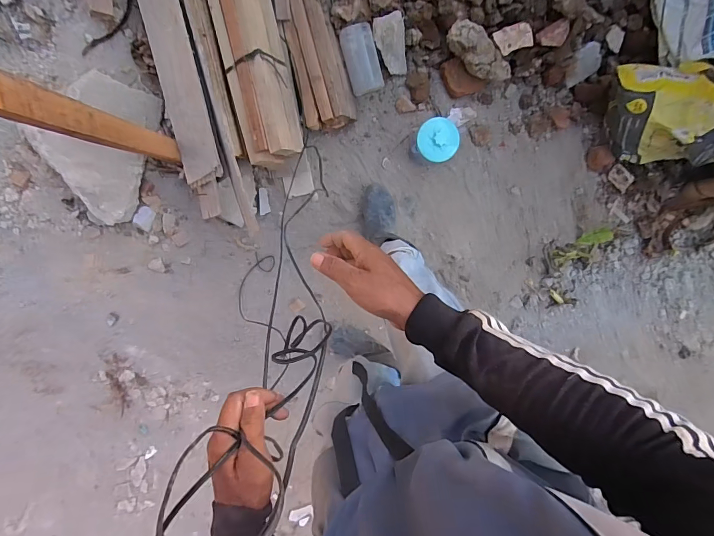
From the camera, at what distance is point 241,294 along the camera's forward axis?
4.023ft

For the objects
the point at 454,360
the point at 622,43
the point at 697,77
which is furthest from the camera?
the point at 622,43

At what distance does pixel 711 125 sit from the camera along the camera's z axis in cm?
104.3

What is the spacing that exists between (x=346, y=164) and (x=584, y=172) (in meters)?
0.79

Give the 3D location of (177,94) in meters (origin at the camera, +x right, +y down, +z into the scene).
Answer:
(-0.473, -0.458, 1.015)

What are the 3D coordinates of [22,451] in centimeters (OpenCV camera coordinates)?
(-104.4, 57.2, 120.1)

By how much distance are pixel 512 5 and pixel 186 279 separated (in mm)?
1253

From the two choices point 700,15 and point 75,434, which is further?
point 75,434

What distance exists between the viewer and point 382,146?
1.21 m

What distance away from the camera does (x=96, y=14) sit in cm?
107.3

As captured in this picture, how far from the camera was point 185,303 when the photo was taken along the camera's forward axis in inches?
48.19

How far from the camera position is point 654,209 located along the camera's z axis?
132.9 cm

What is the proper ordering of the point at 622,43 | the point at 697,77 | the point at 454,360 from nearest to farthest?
the point at 454,360 < the point at 697,77 < the point at 622,43

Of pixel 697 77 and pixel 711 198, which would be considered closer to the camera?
pixel 697 77

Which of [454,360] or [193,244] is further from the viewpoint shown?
[193,244]

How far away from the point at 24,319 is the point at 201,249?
574mm

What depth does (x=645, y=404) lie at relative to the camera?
0.30 meters

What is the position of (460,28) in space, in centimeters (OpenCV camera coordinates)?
(28.4, -66.0, 106.0)

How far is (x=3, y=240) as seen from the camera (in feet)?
3.75

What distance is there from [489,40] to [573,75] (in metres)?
0.34

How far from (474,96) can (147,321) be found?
1252mm

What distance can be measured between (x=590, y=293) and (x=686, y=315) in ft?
1.28

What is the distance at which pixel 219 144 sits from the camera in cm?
96.5
